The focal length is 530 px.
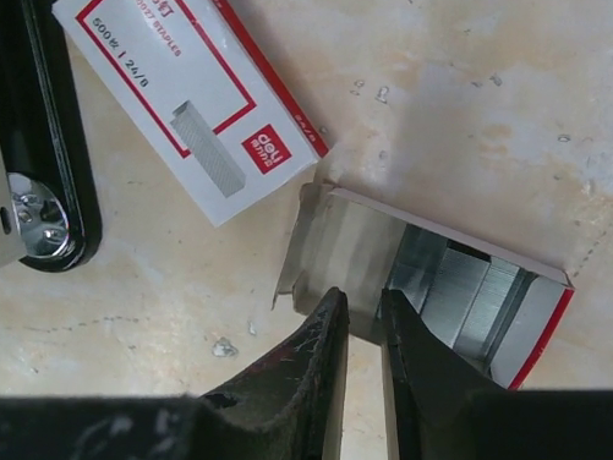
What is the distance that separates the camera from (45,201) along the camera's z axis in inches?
6.76

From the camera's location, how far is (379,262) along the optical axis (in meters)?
0.151

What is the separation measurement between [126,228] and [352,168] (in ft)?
0.258

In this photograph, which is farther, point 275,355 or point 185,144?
point 185,144

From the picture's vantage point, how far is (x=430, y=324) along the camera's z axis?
5.86 inches

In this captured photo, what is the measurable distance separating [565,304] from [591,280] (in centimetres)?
1.1

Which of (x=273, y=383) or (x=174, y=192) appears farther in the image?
(x=174, y=192)

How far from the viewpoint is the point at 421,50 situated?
12.7 cm

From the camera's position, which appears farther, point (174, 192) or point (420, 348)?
point (174, 192)

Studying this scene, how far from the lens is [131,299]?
7.43 inches

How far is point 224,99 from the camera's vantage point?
0.448 ft

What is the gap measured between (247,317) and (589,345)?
105mm

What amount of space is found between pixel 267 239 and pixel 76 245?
0.061 meters

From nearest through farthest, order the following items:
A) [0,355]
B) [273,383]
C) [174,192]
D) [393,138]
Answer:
[273,383] → [393,138] → [174,192] → [0,355]

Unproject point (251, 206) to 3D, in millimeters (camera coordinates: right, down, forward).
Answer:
(-14, -6, 147)

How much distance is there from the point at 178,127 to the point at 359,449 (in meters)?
0.122

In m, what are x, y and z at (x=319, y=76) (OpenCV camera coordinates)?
(0.004, -0.040, 0.138)

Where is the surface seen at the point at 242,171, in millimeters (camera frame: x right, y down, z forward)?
(-16, -15, 143)

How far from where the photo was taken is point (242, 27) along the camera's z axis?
13.6 centimetres

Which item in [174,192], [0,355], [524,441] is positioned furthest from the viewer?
[0,355]

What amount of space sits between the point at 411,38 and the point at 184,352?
0.424 ft

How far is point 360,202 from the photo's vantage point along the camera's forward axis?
0.475 ft

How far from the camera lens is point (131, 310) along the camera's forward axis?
191 millimetres
